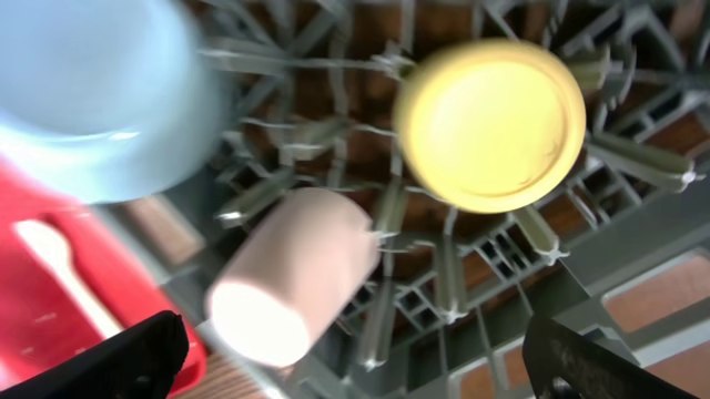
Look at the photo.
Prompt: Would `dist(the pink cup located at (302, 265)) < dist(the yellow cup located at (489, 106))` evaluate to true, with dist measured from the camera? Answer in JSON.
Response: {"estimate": "no"}

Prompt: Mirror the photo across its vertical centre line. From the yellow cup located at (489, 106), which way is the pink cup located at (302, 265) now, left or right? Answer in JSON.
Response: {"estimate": "right"}

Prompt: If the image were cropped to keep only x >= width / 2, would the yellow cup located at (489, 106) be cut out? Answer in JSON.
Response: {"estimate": "no"}

